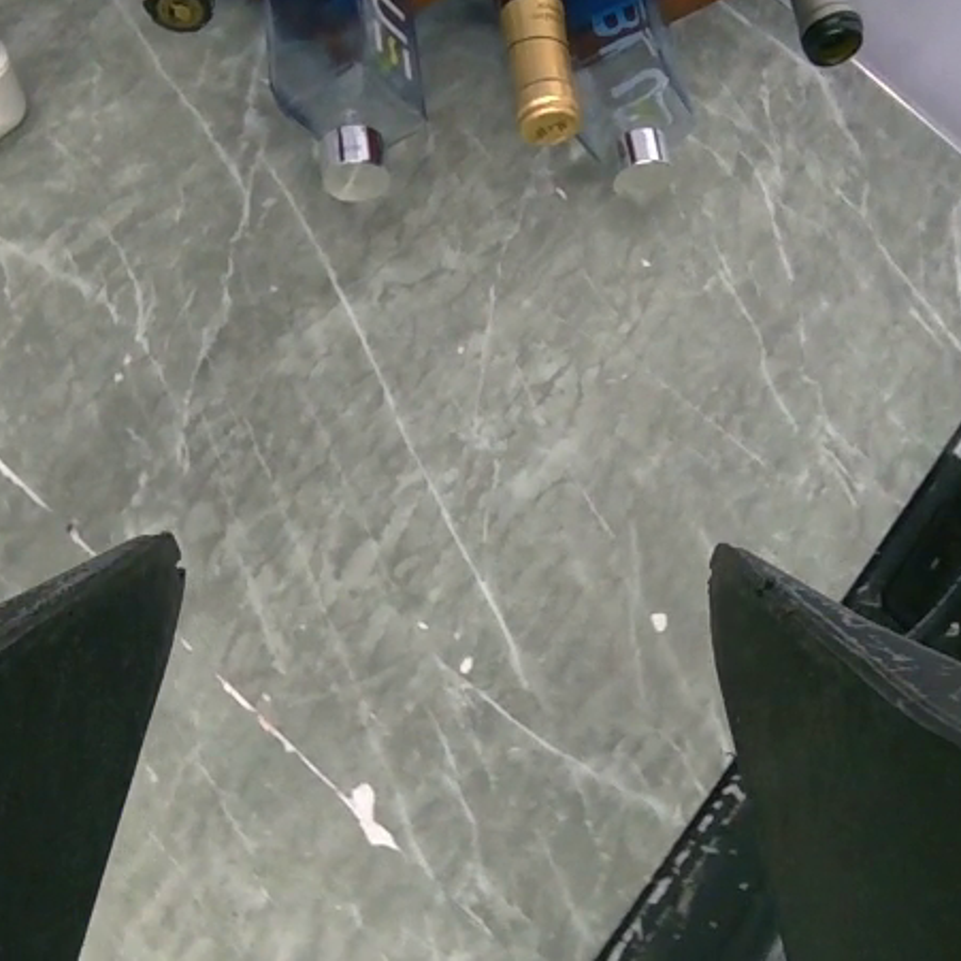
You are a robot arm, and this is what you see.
(1) My fingers vs the silver cap near (352, 171): how far apart, left to right?
Options: left: 59 millimetres | right: 59 millimetres
Solution: left: 59 millimetres
(2) how far forward along the gripper's pointing direction is the silver cap near (352, 171) relative to the finger tips
Options: 308 millimetres | 176 millimetres
Solution: 308 millimetres
(3) Gripper tips nearest to the wine bottle near (636, 96) or the gold-capped dark bottle near (177, 3)?
Options: the wine bottle | the gold-capped dark bottle
Solution: the gold-capped dark bottle
